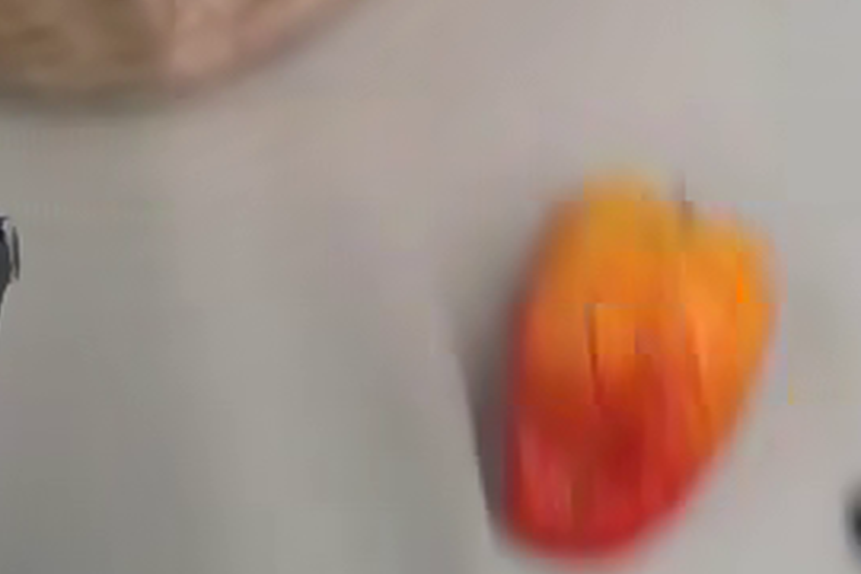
How wide is the small fruit at (645, 317) where the fingers would close on it? Give it in mm. No need to be exact.
Approximately 43mm

Length of the small fruit at (645, 317)? Give it in mm. No need to be exact.
Approximately 69mm

